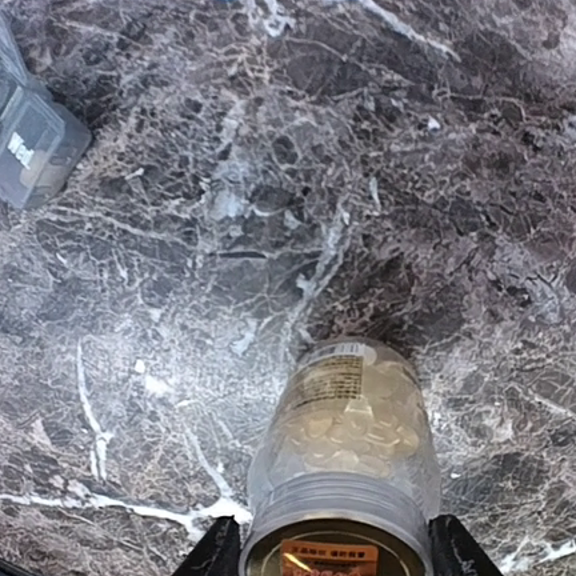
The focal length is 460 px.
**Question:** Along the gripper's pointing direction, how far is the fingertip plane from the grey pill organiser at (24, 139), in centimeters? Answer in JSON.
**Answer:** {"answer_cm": 8.5}

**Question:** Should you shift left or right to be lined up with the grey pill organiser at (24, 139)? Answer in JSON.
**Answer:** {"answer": "left"}

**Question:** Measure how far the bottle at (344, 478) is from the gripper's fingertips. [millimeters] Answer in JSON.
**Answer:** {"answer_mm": 19}

